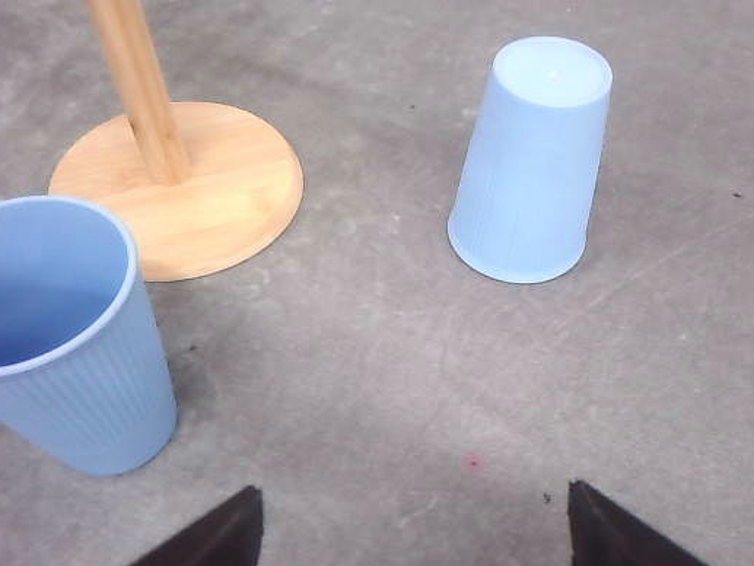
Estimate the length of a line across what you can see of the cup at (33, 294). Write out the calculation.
Real size: about 11.2 cm
Edges: (11, 200), (74, 467)
Size in pixels = sqrt((74 - 11)^2 + (467 - 200)^2) = 274 px
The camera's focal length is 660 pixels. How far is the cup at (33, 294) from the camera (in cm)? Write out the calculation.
Distance = focal length * real size / size in pixels = 660 * 11.2 / 274 = 27.0 cm
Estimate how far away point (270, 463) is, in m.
0.310
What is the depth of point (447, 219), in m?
0.405
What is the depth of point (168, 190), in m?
0.393
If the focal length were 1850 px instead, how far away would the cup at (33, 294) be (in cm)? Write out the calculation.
Distance = focal length * real size / size in pixels = 1850 * 11.2 / 274 = 75.6 cm
